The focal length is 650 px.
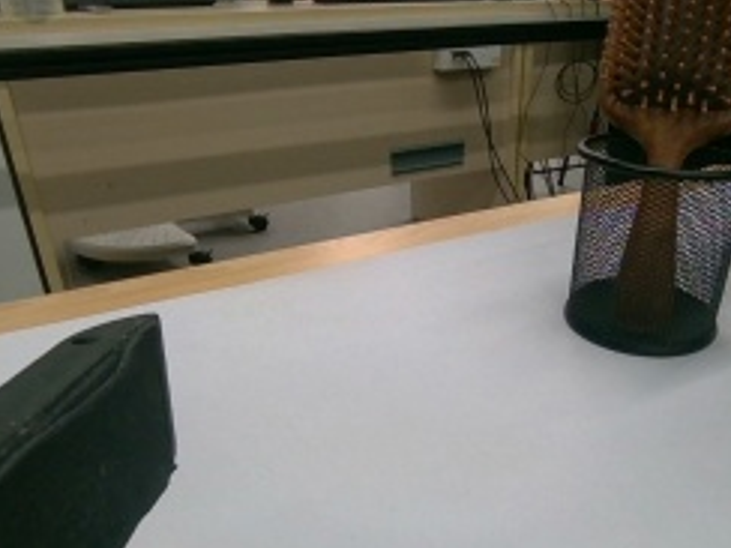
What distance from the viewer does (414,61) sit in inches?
61.04

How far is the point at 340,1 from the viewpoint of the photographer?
5.517ft

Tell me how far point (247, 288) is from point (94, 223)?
1.090 meters

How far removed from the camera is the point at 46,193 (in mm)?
1330

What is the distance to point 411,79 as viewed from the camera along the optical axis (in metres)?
1.566

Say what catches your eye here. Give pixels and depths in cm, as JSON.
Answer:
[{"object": "brush", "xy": [681, 52], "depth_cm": 32.6}, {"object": "cup", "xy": [657, 244], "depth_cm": 30.3}]

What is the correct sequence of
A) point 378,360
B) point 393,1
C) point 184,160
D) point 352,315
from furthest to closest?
point 393,1 > point 184,160 > point 352,315 > point 378,360

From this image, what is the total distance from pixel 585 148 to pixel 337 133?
1259mm

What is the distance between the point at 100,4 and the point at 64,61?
1.784 ft

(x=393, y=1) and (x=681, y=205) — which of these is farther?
(x=393, y=1)

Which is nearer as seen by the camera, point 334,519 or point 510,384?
point 334,519

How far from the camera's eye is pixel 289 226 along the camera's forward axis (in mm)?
2315

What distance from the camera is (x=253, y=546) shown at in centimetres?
22.6

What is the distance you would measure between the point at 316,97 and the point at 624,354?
1.267 meters

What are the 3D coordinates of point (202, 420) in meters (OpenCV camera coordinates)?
(-0.072, 0.066, 0.294)

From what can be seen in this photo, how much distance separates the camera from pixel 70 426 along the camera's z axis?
0.069 metres

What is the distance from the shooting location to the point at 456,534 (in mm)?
224

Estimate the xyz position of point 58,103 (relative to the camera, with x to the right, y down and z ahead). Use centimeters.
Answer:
(-57.8, -32.2, 128.2)
